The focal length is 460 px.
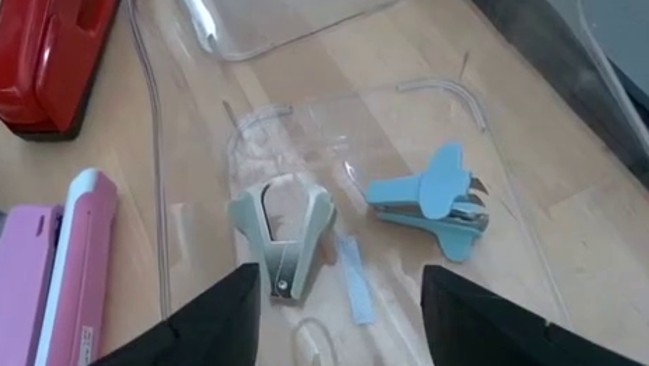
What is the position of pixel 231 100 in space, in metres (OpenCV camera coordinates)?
(-0.056, -0.049, 0.272)

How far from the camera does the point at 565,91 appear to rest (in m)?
0.26

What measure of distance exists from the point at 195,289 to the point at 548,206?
182mm

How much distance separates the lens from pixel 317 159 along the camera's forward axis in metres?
0.25

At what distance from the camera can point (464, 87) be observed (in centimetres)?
26.7

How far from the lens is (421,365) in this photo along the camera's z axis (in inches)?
7.97

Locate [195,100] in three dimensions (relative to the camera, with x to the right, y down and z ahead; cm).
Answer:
(-7.8, -5.0, 27.4)

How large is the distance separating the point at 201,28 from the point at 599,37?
239 millimetres

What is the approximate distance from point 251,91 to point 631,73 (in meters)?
0.21

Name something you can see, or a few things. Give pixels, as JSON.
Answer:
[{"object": "clear tray", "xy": [417, 104]}]

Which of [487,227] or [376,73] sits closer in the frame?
[487,227]

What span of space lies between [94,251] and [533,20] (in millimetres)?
273

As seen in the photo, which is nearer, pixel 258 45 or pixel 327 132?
pixel 327 132

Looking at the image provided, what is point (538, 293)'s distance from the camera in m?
0.21

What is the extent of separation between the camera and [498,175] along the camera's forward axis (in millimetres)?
242

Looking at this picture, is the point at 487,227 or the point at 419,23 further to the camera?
the point at 419,23

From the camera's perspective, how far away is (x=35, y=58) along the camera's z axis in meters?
0.24

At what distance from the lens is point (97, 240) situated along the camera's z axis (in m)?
0.21
